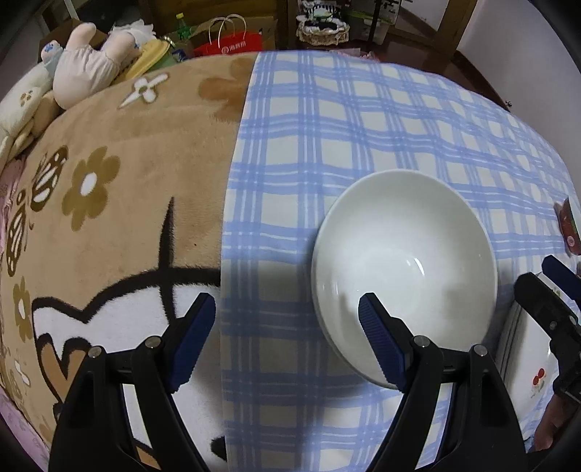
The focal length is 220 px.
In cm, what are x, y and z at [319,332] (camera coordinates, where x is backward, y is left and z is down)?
(-14.9, -2.2, 6.9)

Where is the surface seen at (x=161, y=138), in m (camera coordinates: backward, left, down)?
(-0.206, 0.143, -0.111)

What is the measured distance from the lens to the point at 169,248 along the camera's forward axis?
172mm

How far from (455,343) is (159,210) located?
26.6 cm

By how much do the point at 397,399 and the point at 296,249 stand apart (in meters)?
0.156

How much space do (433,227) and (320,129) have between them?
0.441 feet

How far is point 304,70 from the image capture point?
0.743 feet

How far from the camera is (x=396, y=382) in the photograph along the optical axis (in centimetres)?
6.3

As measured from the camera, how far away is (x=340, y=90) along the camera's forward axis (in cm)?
21.8

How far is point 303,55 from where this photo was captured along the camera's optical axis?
23.9 cm

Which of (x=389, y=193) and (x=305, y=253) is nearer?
(x=389, y=193)

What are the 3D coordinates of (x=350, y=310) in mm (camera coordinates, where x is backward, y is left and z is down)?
(-153, -46, 54)

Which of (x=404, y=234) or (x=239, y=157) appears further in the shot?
(x=239, y=157)

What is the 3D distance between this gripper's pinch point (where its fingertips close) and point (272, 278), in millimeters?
32

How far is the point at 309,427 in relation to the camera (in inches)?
5.04

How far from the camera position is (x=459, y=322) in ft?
0.394

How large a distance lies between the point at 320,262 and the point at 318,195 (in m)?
0.081

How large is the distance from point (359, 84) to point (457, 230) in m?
0.210

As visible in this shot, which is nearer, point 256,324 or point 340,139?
point 256,324

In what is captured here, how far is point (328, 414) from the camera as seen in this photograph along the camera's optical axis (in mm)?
131

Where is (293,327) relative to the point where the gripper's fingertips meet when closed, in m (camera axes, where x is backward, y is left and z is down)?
(-0.020, -0.005, 0.030)

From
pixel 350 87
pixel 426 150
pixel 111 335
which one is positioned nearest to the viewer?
pixel 111 335

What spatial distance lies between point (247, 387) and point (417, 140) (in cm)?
28.6

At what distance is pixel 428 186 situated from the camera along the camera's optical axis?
0.132m

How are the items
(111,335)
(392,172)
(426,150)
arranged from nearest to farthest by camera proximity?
(392,172) → (111,335) → (426,150)

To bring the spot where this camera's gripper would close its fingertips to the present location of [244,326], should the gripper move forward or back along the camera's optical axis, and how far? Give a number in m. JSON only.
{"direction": "forward", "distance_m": 0.022}

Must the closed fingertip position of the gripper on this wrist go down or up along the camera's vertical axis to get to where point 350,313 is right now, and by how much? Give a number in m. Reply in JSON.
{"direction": "down", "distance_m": 0.021}
